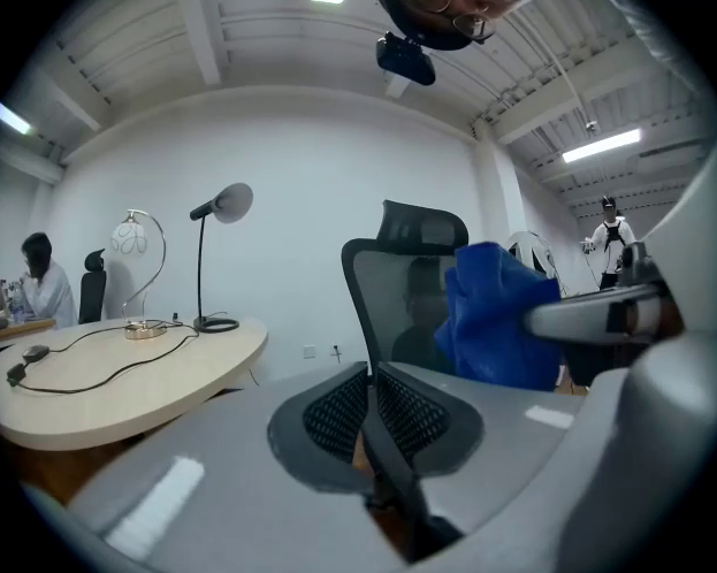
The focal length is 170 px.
How far is the spot at pixel column 295, row 400 located from the spot at pixel column 314, row 420 in centimetres?

approximately 1.2 centimetres

Length of the straight line joining the spot at pixel column 445, row 405 and the spot at pixel column 397, row 386 in centimetres?

approximately 3.3 centimetres

From the camera, how far is the spot at pixel column 295, row 400 in centimetres?

approximately 6.4 centimetres

The spot at pixel column 397, row 386 — depth in centimetres?

approximately 8.7 centimetres

What is the distance between the camera and the spot at pixel column 236, row 409 in centimetres?

approximately 5.5 centimetres

So how far is the spot at pixel column 302, row 397 from the spot at pixel column 259, row 400 in centimetres?

approximately 1.9 centimetres

Checking: how far is the spot at pixel column 302, row 397 from my camera right now in centimetres?

approximately 6.7 centimetres

If I'm looking through this camera, how far away is the spot at pixel column 259, row 400 in centimetres?

approximately 6.2 centimetres

